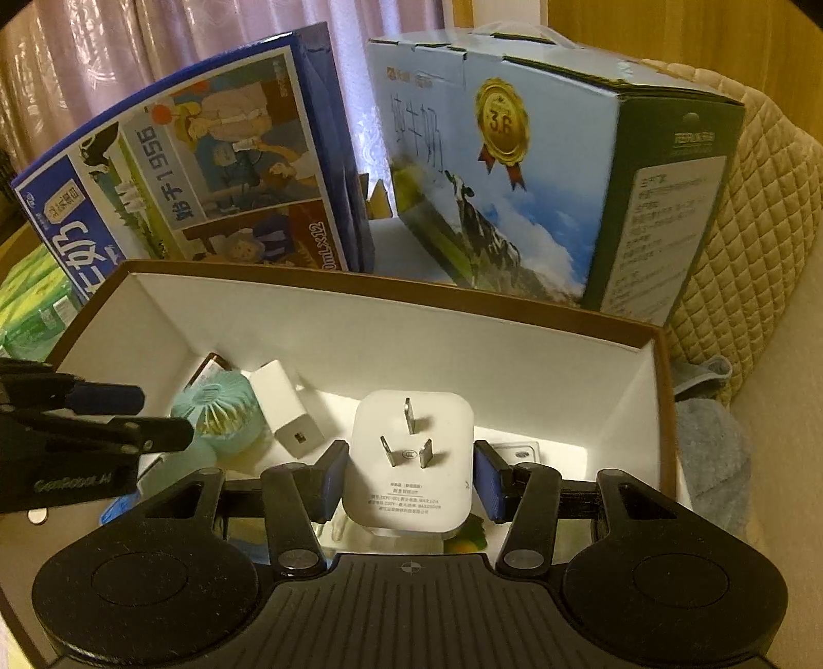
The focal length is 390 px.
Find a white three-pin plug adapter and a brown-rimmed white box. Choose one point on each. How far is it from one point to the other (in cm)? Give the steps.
White three-pin plug adapter: at (411, 463), depth ≈ 12.6 cm
Brown-rimmed white box: at (390, 298), depth ≈ 17.4 cm
Gap across the image ≈ 6.3 cm
Depth gap = 17.4 − 12.6 = 4.8 cm
Straight-line distance = √(gap across the image² + depth gap²) = √(6.3² + 4.8²) = 7.9 cm
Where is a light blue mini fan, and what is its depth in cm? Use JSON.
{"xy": [219, 411], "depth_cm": 22.6}
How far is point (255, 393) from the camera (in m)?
0.23
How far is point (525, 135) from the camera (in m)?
0.15
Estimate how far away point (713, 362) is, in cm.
44.6
